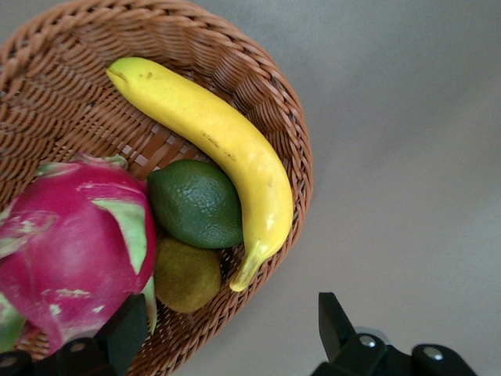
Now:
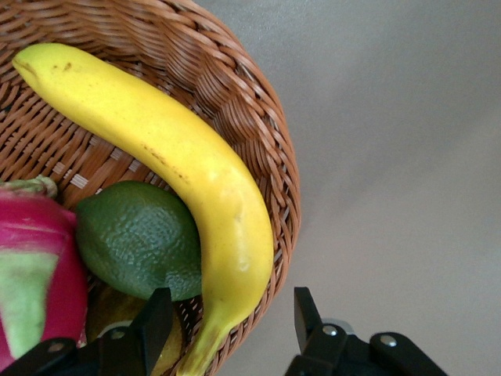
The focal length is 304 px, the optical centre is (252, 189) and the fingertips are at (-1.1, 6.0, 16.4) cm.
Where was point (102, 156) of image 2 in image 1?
[160, 141]
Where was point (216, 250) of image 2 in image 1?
[255, 206]
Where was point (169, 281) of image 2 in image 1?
[218, 230]
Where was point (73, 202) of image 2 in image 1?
[137, 175]
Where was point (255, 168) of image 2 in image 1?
[279, 152]
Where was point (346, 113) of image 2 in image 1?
[349, 111]
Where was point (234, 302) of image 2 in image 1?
[268, 241]
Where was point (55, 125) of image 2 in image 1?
[126, 117]
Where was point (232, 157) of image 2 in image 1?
[264, 143]
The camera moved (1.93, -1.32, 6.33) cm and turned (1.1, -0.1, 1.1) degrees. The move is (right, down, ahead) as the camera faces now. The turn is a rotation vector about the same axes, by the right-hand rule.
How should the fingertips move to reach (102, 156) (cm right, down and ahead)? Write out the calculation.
Match in image 1: (160, 141)
Lens distortion: small
Without the rotation = (160, 141) rotated by (-1.1, 0.1, -1.1) degrees = (160, 149)
Parallax in x = 160 - 102 = 58 px
Pixels from centre = 160 - 252 = -92 px
Depth = (focal length · move right - pixels from centre · move ahead) / parallax = (304 · 1.93 - (-92) · 6.33) / 58 = (586.72 - (-582.36)) / 58 = 1169.08 / 58 = 20.2 cm
Right of the camera = (x - centre x) · depth / focal length = (102 - 252) · 20.2 / 304 = -10.0 cm
Down from the camera = (y - centre y) · depth / focal length = (156 - 189) · 20.2 / 304 = -2.2 cm
Offset = (right, down, depth) - fingertips = (-10.0, -2.2, 20.2) - (-1.1, 6.0, 16.4) = (-8.9, -8.2, 3.8) cm
Between the fingers? no
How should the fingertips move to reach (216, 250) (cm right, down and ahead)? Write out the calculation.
Match in image 1: (255, 206)
Lens distortion: small
Without the rotation = (255, 206) rotated by (-1.1, 0.1, -1.1) degrees = (256, 212)
Parallax in x = 256 - 216 = 40 px
Pixels from centre = 256 - 252 = 4 px
Depth = (focal length · move right - pixels from centre · move ahead) / parallax = (304 · 1.93 - 4 · 6.33) / 40 = (586.72 - 25.32) / 40 = 561.4 / 40 = 14.0 cm
Right of the camera = (x - centre x) · depth / focal length = (216 - 252) · 14.0 / 304 = -1.7 cm
Down from the camera = (y - centre y) · depth / focal length = (250 - 189) · 14.0 / 304 = 2.8 cm
Offset = (right, down, depth) - fingertips = (-1.7, 2.8, 14.0) - (-1.1, 6.0, 16.4) = (-0.6, -3.2, -2.4) cm
Between the fingers? no
